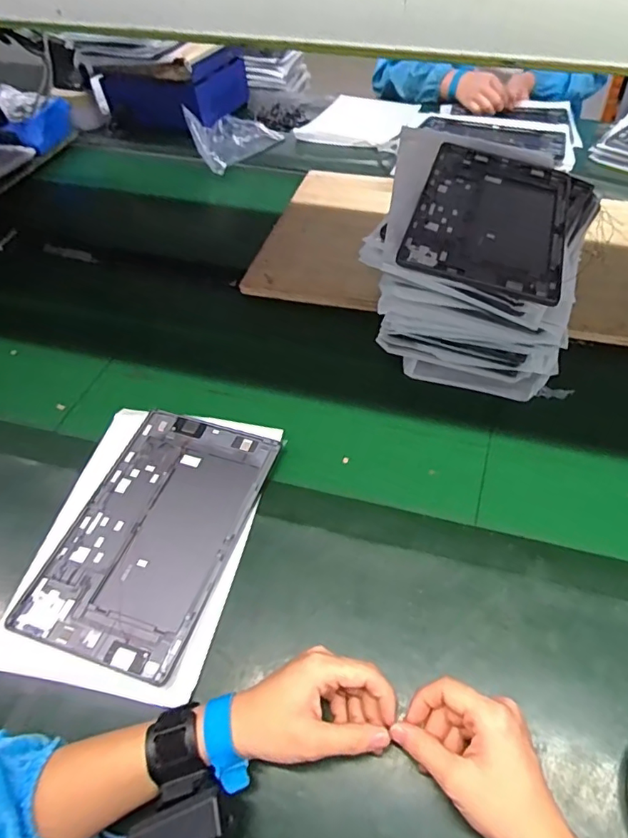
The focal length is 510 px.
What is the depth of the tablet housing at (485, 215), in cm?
58.9
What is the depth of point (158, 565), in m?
0.52
